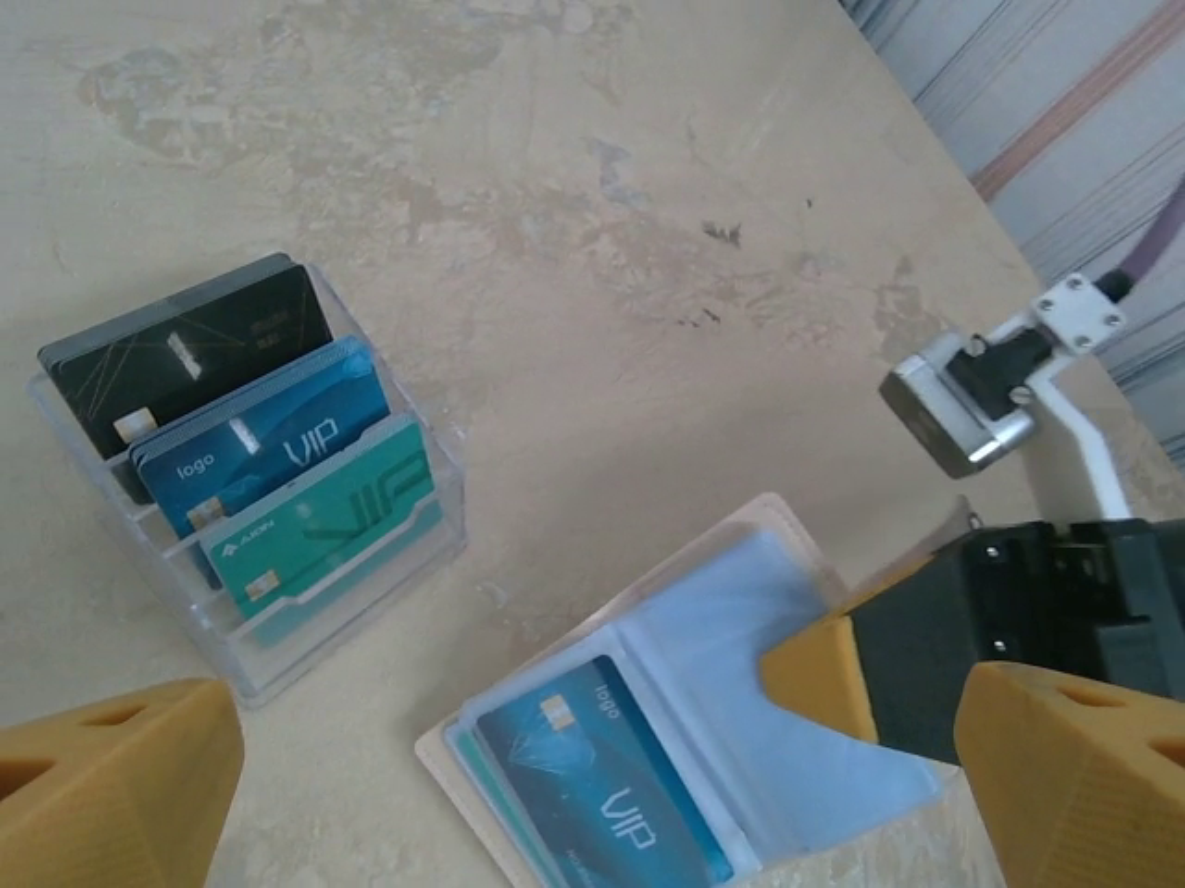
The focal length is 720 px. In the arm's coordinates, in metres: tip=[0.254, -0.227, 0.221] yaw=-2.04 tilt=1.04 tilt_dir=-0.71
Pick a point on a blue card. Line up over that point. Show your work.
Blue card: at (582, 768)
Spot straight below the gripper: (368, 805)
Gap right in the picture ≈ 0.063 m
Gap up in the picture ≈ 0.011 m
Picture right, in the arm's axes = (cos(yaw), sin(yaw)) = (cos(-2.04), sin(-2.04)) = (-0.452, -0.892)
Picture up, in the arm's axes = (-sin(yaw), cos(yaw)) = (0.892, -0.452)
Move = gap right × picture right + gap up × picture up = 0.063 × (-0.452, -0.892) + 0.011 × (0.892, -0.452) = (-0.019, -0.061) m
Goal = tip + move = (0.254, -0.227) + (-0.019, -0.061) = (0.235, -0.288) m
Distance to move = √((-0.019)² + (-0.061)²) = 0.064 m
Already lined up (within 0.02 m)? 0.064 ≥ 0.02, so no
